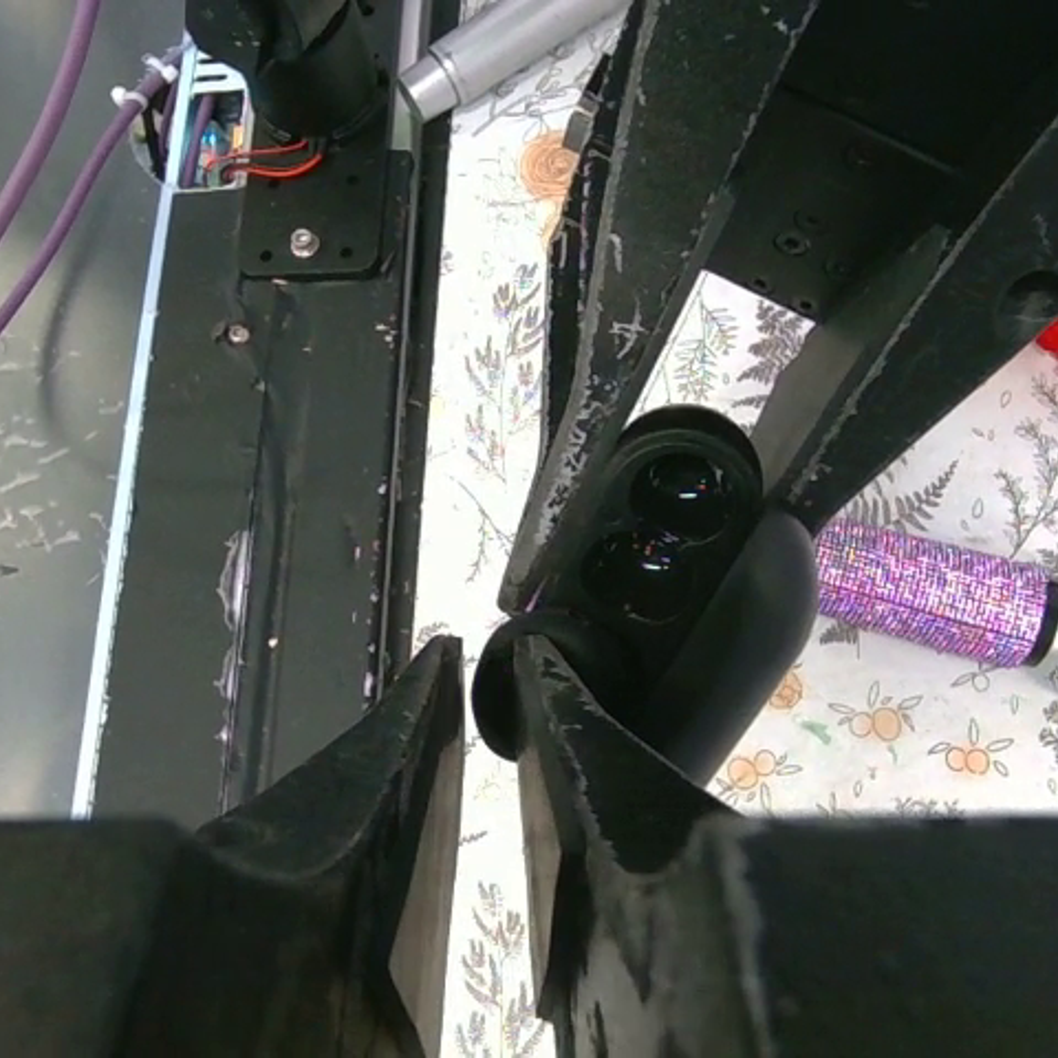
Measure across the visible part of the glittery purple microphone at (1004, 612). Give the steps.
Real span ≈ 3.9 cm
Edge pixels: (994, 664), (1015, 562)
Span in pixels = √((1015 - 994)² + (664 - 562)²) = 104 px
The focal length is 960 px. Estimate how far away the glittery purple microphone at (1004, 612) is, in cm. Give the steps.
Distance = focal length × real span / span in pixels = 960 × 3.9 / 104 = 36.0 cm
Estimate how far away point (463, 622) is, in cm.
41.4
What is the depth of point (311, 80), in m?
0.430
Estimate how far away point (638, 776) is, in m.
0.089
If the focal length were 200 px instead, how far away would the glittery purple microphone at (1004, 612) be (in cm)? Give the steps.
Distance = focal length × real span / span in pixels = 200 × 3.9 / 104 = 7.5 cm
